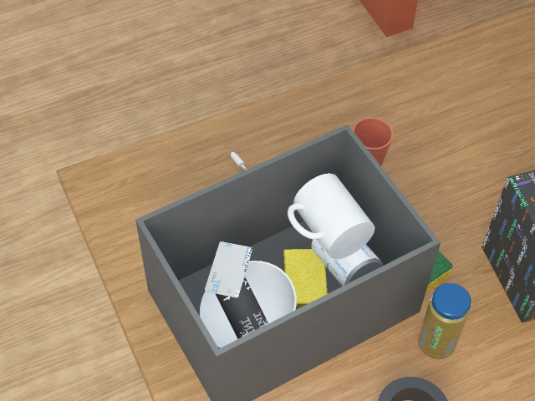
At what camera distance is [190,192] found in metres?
1.763

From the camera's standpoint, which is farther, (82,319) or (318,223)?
(82,319)

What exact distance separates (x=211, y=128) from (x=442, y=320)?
61.9 centimetres

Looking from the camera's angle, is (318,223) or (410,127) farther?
(410,127)

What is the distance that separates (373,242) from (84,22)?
5.512 feet

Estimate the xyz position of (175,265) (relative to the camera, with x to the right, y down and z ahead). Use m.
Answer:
(-0.152, 0.108, 1.612)

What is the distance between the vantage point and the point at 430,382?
1506 mm

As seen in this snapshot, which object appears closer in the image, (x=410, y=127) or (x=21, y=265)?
(x=410, y=127)

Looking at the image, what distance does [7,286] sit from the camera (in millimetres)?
2487

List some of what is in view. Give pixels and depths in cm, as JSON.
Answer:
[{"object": "sponge", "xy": [305, 275], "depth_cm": 162.0}, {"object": "card", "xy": [228, 269], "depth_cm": 148.4}]

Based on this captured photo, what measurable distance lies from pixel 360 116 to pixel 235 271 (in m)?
0.527

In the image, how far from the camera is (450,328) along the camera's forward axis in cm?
148.5

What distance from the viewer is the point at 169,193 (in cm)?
176.1

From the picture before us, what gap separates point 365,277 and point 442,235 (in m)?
0.352

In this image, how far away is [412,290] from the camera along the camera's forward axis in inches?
60.47

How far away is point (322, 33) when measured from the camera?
301.2 centimetres

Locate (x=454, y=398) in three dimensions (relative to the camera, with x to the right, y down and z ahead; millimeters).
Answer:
(297, 316, 1542)

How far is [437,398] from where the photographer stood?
1.491 meters
